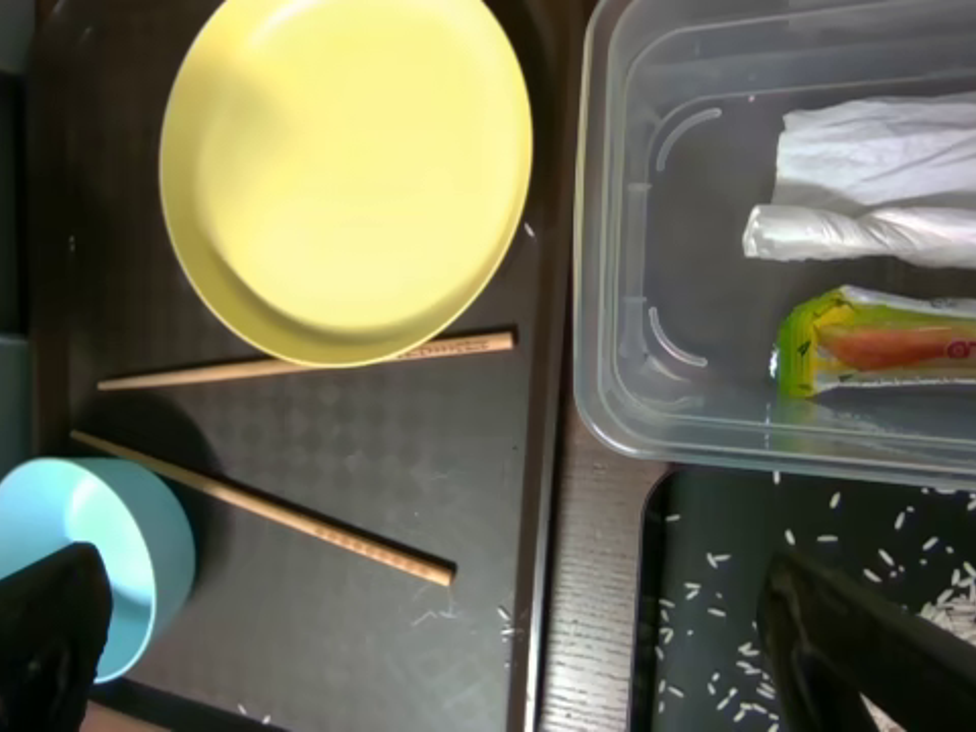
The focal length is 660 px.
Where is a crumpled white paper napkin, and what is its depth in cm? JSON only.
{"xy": [940, 184], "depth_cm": 22.2}
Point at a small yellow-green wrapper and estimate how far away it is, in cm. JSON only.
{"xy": [930, 348], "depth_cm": 22.4}
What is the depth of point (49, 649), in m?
0.085
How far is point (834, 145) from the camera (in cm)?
23.2
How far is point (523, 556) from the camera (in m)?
0.301
